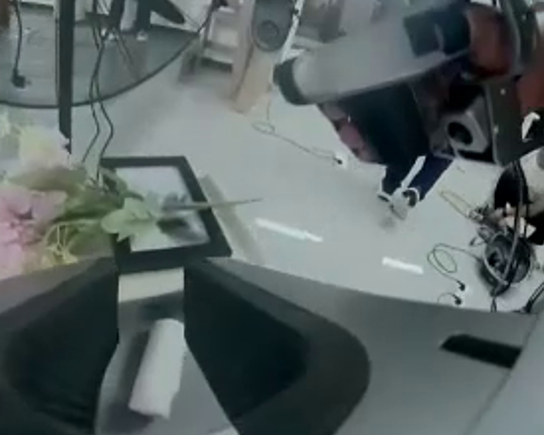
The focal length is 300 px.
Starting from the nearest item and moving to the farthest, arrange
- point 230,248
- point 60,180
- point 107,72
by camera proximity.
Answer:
point 60,180
point 230,248
point 107,72

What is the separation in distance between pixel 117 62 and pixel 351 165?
1.824 m

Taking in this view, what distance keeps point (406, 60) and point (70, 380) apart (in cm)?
18.6

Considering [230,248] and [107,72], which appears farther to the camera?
[107,72]

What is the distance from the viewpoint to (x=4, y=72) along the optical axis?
0.408m

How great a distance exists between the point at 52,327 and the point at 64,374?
21mm

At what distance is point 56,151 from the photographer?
18.8cm

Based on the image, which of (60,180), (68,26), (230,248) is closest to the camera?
(60,180)

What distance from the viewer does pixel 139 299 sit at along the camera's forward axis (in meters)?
0.251

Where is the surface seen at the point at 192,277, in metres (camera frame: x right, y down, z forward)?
(-0.028, 0.023, 0.113)

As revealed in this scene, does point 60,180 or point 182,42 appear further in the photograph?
point 182,42

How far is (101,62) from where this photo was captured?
0.552 m

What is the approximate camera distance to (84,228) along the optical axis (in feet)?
0.730

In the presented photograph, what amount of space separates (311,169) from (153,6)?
1.592 meters

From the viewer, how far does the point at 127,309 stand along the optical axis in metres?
0.258

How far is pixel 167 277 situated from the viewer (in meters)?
0.271

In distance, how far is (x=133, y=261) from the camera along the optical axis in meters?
0.251

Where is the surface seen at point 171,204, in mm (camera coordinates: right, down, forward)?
(-105, -10, 315)

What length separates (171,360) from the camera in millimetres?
260

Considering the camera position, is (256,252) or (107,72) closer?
(256,252)

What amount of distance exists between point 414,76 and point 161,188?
0.889 ft

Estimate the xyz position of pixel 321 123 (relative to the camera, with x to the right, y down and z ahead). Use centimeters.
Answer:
(43.8, -75.1, 252.7)

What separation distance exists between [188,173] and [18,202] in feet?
0.717
